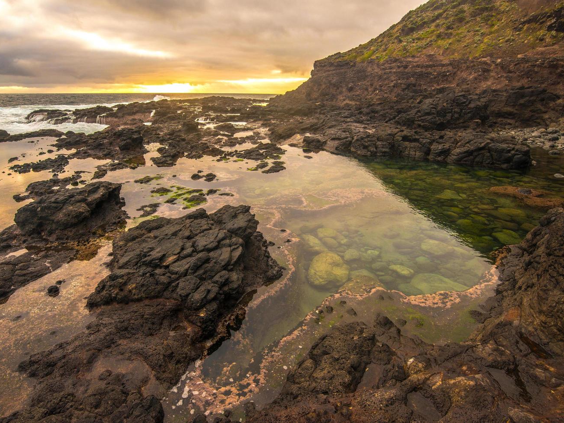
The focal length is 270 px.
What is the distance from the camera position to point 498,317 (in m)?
10.6

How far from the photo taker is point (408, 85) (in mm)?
68021

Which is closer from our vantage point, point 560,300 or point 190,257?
point 560,300

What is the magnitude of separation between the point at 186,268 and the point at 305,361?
623 cm

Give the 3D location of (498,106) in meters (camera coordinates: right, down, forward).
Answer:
(37.39, -18.14, 48.66)

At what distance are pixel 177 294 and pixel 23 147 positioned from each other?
159 feet

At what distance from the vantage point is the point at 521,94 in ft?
155

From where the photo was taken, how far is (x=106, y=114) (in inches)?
2679

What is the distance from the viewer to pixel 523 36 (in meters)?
57.4

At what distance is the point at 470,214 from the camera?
21.5 m

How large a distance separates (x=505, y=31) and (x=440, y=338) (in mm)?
79570

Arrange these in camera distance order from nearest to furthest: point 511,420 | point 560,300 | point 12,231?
point 511,420 < point 560,300 < point 12,231

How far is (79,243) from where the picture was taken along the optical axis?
16.3 metres

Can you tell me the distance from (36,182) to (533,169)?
51.5 m

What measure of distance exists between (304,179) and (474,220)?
15.7 m

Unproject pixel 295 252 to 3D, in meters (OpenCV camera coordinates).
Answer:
(0.77, 2.49, 16.56)

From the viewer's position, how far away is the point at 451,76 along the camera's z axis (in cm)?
6310

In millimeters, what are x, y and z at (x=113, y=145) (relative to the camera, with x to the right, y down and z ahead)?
(-25339, -9865, 39982)

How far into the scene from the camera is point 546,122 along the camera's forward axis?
149 ft

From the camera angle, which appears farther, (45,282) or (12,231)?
(12,231)

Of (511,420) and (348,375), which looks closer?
(511,420)

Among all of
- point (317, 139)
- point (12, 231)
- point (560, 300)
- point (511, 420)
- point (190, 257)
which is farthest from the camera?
point (317, 139)

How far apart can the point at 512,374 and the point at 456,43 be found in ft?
276
